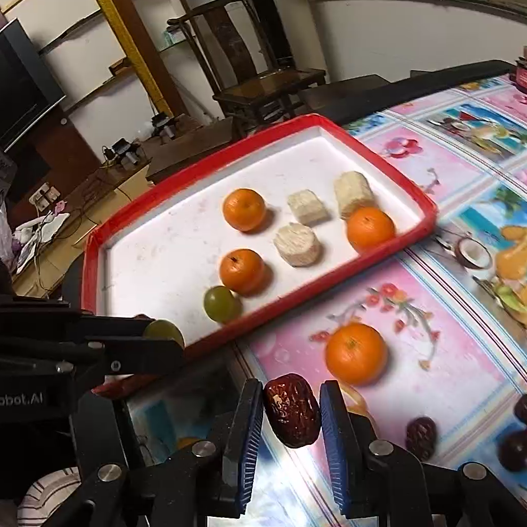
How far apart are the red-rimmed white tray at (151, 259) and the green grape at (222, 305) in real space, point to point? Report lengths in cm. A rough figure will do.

12

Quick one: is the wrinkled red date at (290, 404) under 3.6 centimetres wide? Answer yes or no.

Yes

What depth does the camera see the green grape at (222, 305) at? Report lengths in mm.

220

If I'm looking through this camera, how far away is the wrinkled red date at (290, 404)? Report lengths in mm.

113

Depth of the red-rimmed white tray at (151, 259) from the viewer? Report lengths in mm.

288

